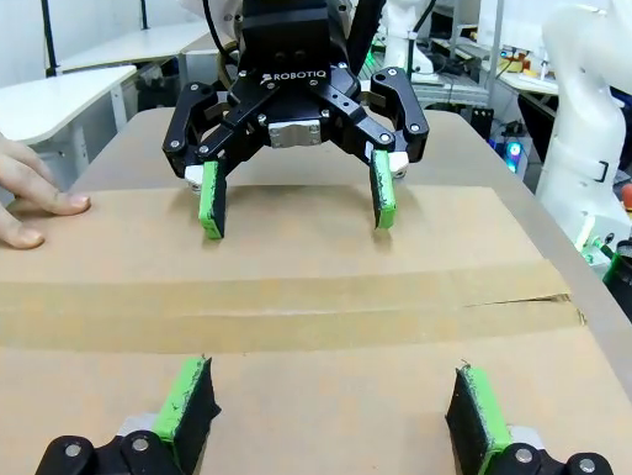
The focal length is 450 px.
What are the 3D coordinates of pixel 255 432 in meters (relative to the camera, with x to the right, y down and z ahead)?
(-0.020, 0.064, 0.136)

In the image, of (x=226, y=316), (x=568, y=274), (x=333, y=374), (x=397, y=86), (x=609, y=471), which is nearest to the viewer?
(x=609, y=471)

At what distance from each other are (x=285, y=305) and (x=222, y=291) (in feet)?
0.102

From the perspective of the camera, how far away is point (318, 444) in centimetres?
13.3

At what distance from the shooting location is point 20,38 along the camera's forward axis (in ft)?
4.603

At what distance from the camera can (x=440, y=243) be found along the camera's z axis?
0.241 metres

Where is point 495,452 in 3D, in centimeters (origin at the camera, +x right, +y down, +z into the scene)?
(4.6, 5.3, 9.8)

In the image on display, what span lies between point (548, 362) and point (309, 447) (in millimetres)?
102

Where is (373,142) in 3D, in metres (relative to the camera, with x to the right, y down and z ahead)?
(0.032, -0.053, 0.245)

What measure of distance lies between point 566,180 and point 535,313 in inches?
19.81

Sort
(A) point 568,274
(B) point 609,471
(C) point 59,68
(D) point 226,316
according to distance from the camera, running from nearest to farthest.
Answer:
1. (B) point 609,471
2. (D) point 226,316
3. (A) point 568,274
4. (C) point 59,68

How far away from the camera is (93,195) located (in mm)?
285

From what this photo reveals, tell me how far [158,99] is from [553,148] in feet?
7.448

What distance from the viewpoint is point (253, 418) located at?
0.460ft

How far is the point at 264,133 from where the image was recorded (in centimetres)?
26.9

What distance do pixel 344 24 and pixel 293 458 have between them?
26.1cm

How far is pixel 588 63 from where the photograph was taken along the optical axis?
515 millimetres

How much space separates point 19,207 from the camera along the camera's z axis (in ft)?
0.892

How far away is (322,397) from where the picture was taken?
148 millimetres

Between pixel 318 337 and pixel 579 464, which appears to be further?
pixel 318 337

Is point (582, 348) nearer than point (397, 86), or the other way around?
point (582, 348)

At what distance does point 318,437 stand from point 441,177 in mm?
471

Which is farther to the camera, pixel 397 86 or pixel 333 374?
pixel 397 86
